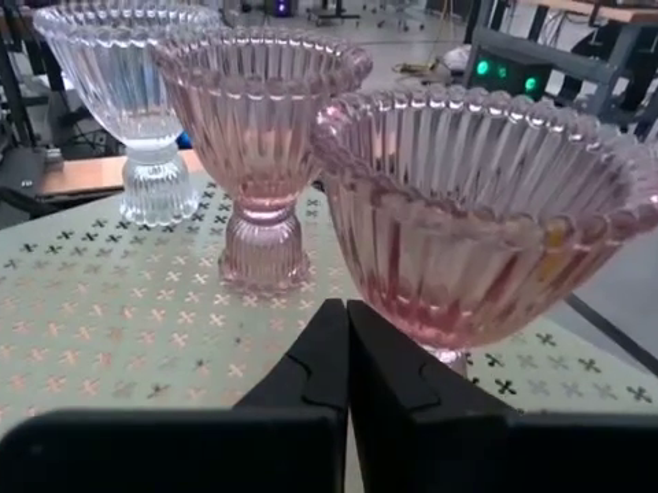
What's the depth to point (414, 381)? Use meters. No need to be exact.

I'd estimate 0.07 meters.

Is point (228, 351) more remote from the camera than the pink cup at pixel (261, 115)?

yes

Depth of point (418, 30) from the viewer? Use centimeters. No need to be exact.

Around 482 centimeters.

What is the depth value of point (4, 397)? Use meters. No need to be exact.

0.13 meters, roughly.

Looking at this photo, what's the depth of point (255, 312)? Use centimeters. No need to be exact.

It's roughly 17 centimeters from the lens.

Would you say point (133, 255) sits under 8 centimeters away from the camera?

no

